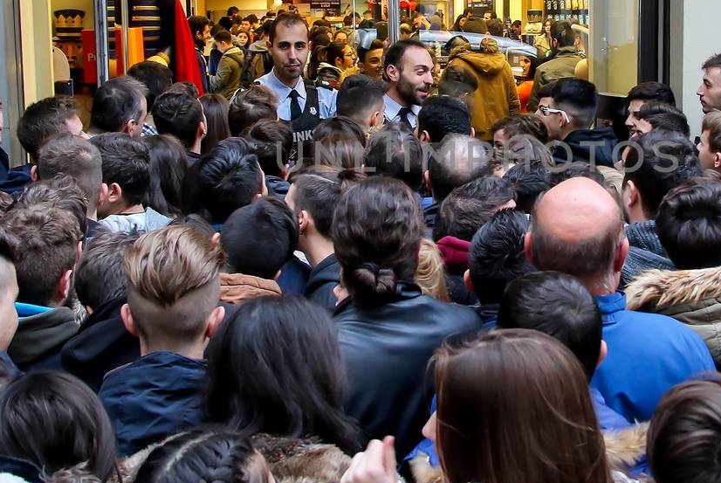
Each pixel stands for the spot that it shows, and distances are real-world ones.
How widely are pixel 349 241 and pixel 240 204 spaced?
4.65 ft

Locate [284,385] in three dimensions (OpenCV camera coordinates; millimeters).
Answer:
(-157, 303, 2519)

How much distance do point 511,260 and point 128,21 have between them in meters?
7.44

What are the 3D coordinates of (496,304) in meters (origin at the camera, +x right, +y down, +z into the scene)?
(0.39, 0.18, 3.34)

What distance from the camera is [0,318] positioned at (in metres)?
3.16

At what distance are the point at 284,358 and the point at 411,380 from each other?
537 millimetres

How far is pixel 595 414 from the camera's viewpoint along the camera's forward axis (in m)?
2.18

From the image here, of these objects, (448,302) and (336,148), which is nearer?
(448,302)

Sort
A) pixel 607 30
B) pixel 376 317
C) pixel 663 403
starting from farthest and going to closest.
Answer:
pixel 607 30, pixel 376 317, pixel 663 403

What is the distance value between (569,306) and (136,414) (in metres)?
1.03

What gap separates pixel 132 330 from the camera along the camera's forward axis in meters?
3.07

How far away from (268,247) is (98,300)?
0.58 metres

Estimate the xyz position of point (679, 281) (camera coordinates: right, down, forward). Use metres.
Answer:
(0.86, 0.11, 3.07)

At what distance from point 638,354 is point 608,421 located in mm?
278

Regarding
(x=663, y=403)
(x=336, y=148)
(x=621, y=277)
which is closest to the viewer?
(x=663, y=403)

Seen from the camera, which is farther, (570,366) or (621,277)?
(621,277)

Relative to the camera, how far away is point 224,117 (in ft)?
19.8

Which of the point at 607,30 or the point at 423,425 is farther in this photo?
the point at 607,30

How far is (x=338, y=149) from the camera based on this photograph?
5135mm

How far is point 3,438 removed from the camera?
2.29 m

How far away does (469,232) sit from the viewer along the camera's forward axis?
3.86 m

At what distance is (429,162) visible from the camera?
4840 millimetres

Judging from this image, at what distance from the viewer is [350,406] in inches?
115
